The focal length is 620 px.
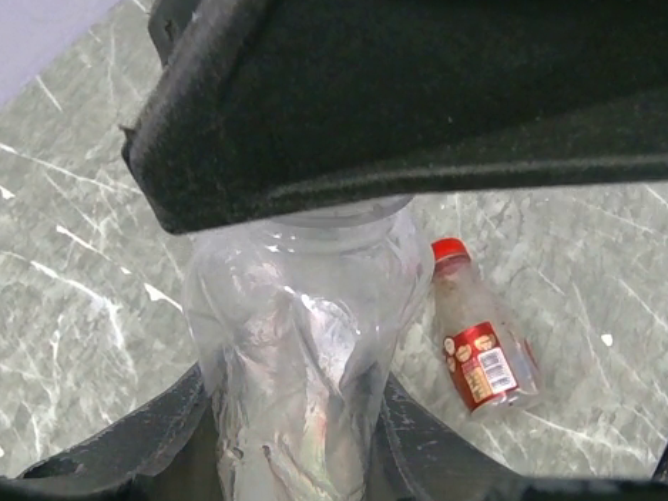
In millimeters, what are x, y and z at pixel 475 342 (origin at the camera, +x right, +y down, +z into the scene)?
(105, 69, 458)

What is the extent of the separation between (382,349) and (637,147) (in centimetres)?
5.5

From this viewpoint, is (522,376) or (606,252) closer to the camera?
(522,376)

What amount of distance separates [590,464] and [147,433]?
451mm

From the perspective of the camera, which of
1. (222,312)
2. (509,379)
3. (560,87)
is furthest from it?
(509,379)

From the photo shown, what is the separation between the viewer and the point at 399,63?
0.063 m

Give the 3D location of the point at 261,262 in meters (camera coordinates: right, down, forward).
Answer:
(-0.012, 0.002, 0.099)

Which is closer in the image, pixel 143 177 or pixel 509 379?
pixel 143 177

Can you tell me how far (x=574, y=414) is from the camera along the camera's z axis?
1.558 feet

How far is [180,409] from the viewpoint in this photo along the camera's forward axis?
98 mm

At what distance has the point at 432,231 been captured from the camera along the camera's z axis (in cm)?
55.9

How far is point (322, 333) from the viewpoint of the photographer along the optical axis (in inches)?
3.98

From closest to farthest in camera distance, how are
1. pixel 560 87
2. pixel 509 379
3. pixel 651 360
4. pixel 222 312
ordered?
pixel 560 87, pixel 222 312, pixel 509 379, pixel 651 360

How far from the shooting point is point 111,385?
49.9 cm

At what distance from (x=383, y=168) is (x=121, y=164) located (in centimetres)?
58.6

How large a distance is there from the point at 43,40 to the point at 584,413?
64.8cm

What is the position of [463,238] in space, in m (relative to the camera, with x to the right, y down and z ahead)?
(0.116, -0.010, 0.554)

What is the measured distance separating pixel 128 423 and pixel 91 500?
0.043m

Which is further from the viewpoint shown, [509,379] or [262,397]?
[509,379]

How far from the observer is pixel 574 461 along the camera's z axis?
0.457 metres

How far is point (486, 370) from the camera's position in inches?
17.48

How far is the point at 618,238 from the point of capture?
0.549 m
